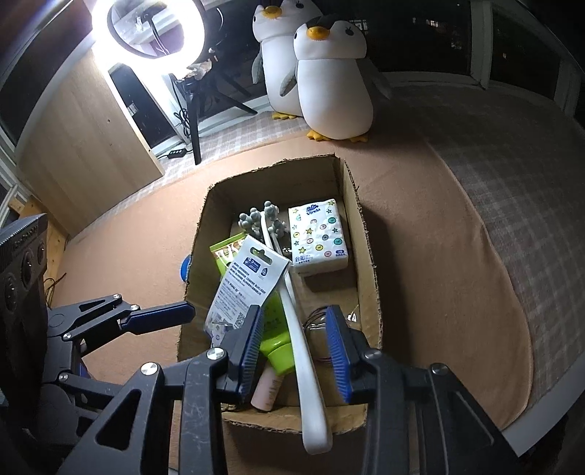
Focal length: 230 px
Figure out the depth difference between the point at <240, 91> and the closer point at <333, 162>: approximately 21.9 centimeters
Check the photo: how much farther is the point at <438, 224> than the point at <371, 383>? approximately 16.3 centimeters
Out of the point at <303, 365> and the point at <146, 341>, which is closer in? the point at <303, 365>
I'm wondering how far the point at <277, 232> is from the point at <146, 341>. approximately 25.1 centimeters
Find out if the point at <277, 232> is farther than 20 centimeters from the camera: yes
